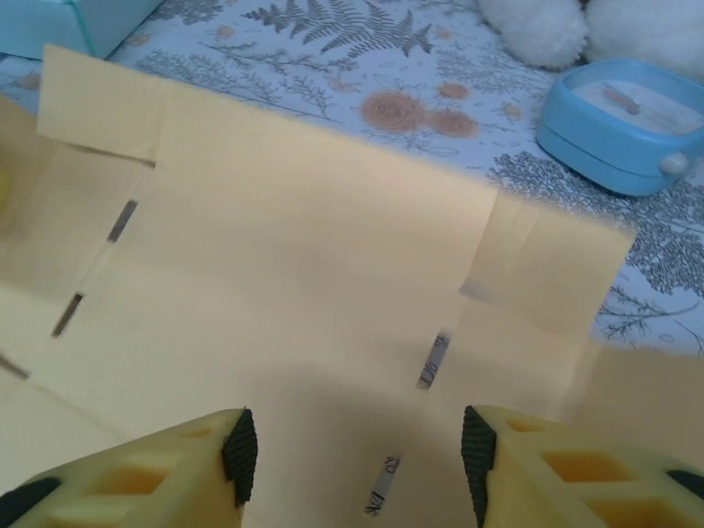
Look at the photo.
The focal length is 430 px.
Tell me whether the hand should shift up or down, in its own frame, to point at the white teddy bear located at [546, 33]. Move the gripper up.
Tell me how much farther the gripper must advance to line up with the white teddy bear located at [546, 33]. About 0.288m, forward only.
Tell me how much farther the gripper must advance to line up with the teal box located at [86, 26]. About 0.243m, forward only.
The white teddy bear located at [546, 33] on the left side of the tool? No.
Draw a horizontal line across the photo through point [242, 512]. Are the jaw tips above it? Yes.
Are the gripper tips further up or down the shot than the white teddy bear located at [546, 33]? The gripper tips are further down in the shot.
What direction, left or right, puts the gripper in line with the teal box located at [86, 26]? Easy: left.
